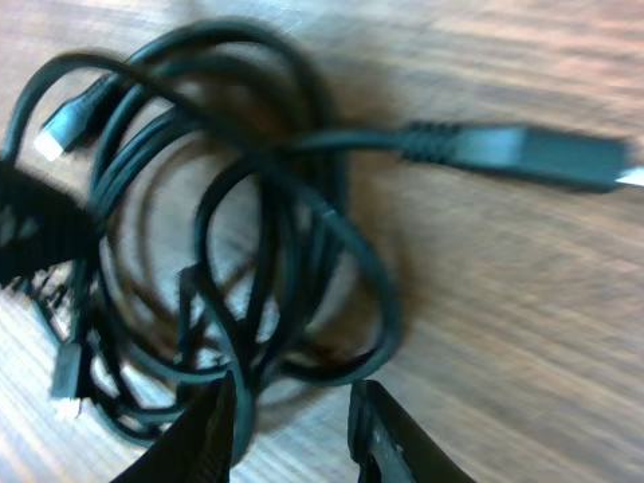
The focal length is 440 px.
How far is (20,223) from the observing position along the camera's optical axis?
0.11m

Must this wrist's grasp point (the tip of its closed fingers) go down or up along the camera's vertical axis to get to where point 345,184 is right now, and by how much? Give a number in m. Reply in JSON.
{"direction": "up", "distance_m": 0.051}

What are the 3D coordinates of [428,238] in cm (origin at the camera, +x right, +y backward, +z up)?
(2.8, -11.8, 0.1)

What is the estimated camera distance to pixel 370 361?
0.403 feet

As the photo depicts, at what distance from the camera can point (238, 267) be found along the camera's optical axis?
5.77 inches

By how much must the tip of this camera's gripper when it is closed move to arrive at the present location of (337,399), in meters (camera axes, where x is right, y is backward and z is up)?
(0.010, -0.039, -0.014)

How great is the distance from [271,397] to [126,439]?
2.33 inches

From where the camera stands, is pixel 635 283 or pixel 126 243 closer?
pixel 635 283

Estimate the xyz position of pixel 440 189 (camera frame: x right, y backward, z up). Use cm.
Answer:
(3.1, -11.6, 1.4)

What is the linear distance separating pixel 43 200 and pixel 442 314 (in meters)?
0.11

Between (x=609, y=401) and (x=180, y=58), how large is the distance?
0.525ft

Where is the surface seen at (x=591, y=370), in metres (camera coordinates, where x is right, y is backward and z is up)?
(0.062, -0.103, -0.030)

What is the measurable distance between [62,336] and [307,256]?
0.13 meters

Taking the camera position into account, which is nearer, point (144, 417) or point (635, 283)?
point (635, 283)

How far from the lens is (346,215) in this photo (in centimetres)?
12.6

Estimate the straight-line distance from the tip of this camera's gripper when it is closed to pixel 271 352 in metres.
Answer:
0.03

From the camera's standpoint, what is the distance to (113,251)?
0.18 meters

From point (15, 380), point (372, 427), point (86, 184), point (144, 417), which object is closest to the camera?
point (372, 427)

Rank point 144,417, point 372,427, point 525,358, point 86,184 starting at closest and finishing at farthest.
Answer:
point 372,427, point 525,358, point 144,417, point 86,184

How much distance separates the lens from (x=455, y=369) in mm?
117

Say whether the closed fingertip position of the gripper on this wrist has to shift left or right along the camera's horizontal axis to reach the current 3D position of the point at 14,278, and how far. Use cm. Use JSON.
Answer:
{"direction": "left", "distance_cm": 7.5}

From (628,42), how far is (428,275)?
68mm

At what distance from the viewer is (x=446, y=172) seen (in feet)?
0.38

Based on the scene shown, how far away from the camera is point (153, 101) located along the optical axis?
16.1 centimetres

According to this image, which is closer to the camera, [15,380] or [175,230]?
[175,230]

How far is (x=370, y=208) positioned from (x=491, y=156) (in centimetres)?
4.1

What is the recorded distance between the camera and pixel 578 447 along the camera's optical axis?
4.16 inches
